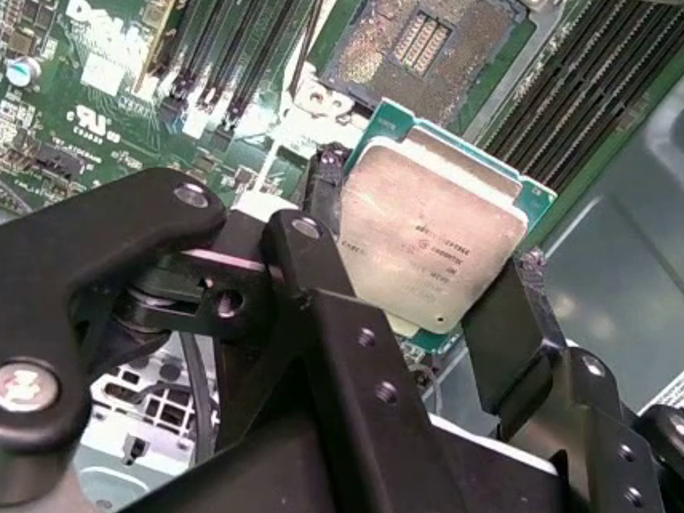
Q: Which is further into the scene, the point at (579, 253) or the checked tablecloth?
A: No checked tablecloth in view, so I can't say.
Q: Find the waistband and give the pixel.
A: I can't find the waistband in this picture.
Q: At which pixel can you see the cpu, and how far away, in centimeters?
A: (424, 230), 14.5 cm
